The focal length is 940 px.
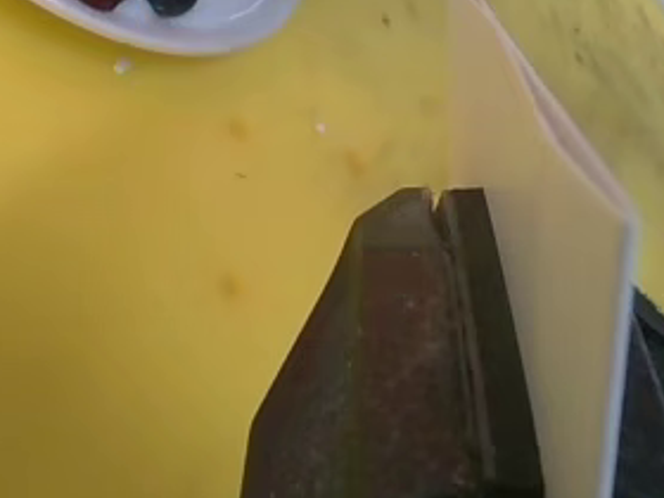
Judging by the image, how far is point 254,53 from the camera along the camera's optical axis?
0.726 ft

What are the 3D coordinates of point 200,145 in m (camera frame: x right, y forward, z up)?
(-0.027, 0.196, 0.022)

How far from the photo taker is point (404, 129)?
25.2 cm

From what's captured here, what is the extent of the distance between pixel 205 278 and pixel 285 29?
0.082m

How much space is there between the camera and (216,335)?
17.7 centimetres

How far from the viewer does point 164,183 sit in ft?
0.605

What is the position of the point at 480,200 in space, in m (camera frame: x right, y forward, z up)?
(0.013, 0.080, 0.004)

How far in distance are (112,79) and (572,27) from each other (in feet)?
0.791

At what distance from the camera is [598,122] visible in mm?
350

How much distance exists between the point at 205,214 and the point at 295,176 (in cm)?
3.1

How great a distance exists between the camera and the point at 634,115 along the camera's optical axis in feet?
1.245

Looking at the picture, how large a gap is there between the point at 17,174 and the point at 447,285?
4.39 inches

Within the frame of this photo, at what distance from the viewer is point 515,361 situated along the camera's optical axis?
6.5cm

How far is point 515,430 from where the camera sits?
6.1 centimetres

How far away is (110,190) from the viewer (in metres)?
0.174

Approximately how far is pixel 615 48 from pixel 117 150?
282 mm

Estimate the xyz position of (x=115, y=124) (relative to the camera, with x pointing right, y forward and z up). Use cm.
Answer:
(-4.2, 18.2, 2.4)
